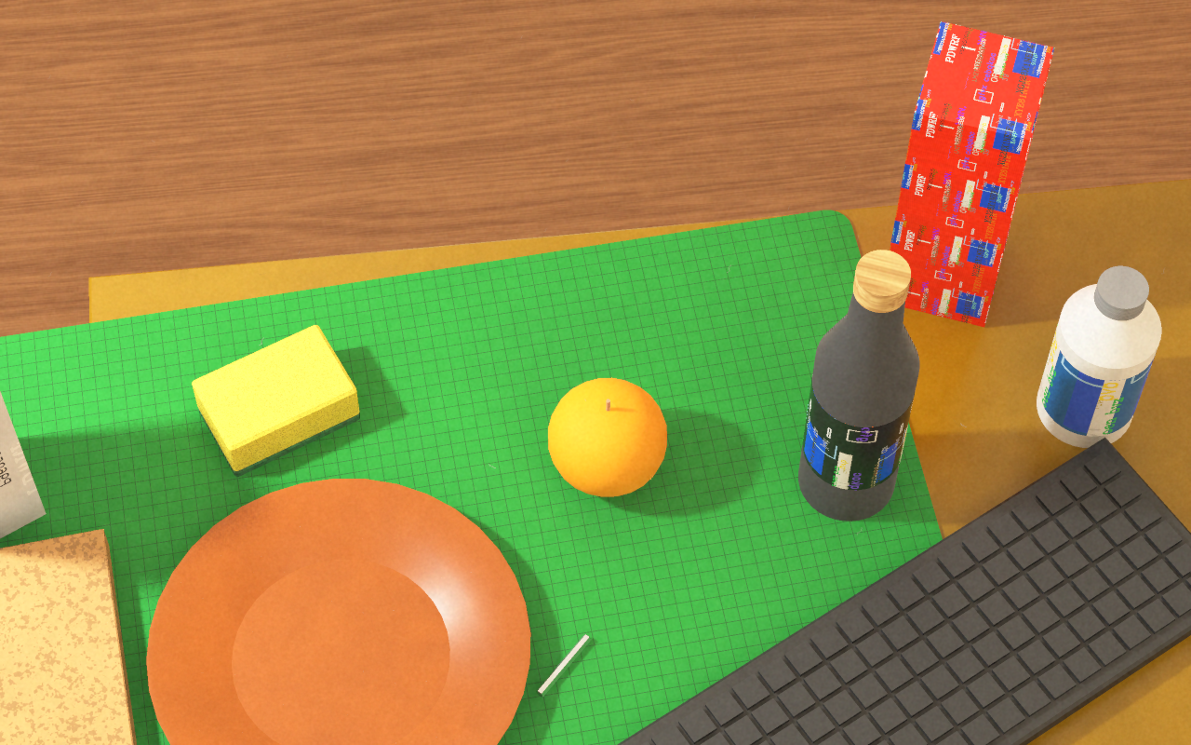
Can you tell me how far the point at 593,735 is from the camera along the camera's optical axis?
152.5 centimetres

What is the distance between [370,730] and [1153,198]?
0.629m

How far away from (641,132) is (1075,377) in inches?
47.32

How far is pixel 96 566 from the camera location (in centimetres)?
155.4

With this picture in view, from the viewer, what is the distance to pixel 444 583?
156.7 cm

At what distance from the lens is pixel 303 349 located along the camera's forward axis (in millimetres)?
1618

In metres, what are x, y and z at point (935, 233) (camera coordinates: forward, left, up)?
(1.602, -0.209, 0.085)

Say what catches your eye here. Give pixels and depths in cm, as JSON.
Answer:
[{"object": "plate", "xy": [340, 625], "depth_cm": 155.6}]

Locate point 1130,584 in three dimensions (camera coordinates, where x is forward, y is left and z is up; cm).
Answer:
(155.8, -32.0, -12.6)

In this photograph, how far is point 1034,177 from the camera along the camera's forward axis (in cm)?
269.2

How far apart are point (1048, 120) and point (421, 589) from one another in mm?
1355

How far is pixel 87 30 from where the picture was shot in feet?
9.142

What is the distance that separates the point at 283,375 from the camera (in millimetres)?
1608

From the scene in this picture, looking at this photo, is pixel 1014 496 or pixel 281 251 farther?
pixel 281 251

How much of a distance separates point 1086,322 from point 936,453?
138mm

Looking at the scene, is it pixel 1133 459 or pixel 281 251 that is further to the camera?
pixel 281 251

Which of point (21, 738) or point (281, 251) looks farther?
point (281, 251)

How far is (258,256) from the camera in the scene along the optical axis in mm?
2638
